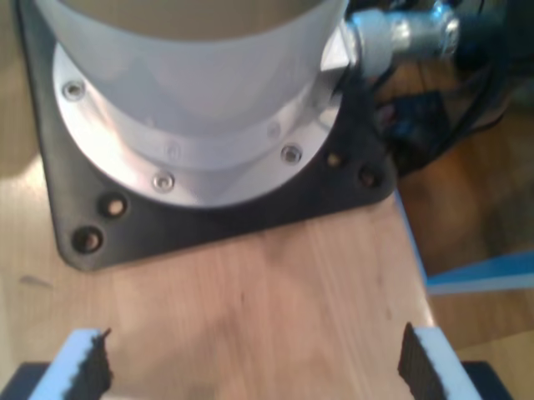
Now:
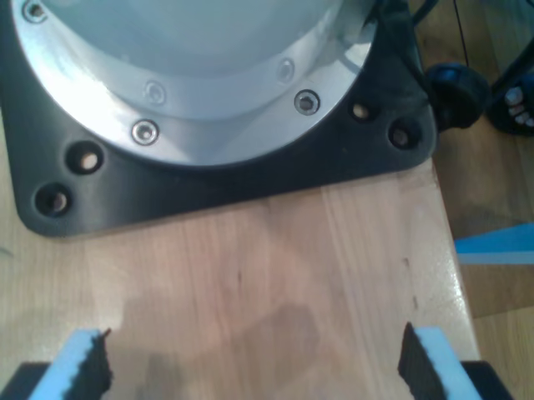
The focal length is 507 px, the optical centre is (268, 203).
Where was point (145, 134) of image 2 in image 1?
[163, 183]
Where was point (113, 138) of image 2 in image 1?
[137, 188]
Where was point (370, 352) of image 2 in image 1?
[354, 356]
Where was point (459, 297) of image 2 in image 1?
[426, 307]
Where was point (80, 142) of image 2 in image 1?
[108, 193]
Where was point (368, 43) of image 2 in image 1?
[336, 109]
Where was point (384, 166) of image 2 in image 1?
[356, 201]
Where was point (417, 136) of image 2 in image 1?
[380, 177]
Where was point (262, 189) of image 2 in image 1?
[259, 223]
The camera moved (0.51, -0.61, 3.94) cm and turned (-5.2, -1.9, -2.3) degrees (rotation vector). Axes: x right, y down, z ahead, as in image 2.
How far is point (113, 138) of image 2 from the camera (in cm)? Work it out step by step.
Match in image 1: (137, 188)
Lens distortion: small
Without the rotation = (137, 188) rotated by (5.2, 1.9, 2.3) degrees = (156, 137)
Parallax in x = 156 - 113 = 43 px
Pixels from centre = 156 - 268 = -112 px
Depth = (focal length * move right - pixels from centre * move ahead) / parallax = (507 * 0.51 - (-112) * 3.94) / 43 = (258.57 - (-441.28)) / 43 = 699.85 / 43 = 16.3 cm
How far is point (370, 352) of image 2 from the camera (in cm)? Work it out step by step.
Match in image 1: (354, 356)
Lens distortion: small
Without the rotation = (354, 356) rotated by (5.2, 1.9, 2.3) degrees = (364, 311)
Parallax in y = 311 - 352 = -41 px
Pixels from centre = 311 - 203 = 108 px
Depth = (focal length * move down - pixels from centre * move ahead) / parallax = (507 * (-0.61) - 108 * 3.94) / (-41) = (-309.27 - 425.52) / (-41) = -734.79 / (-41) = 17.9 cm
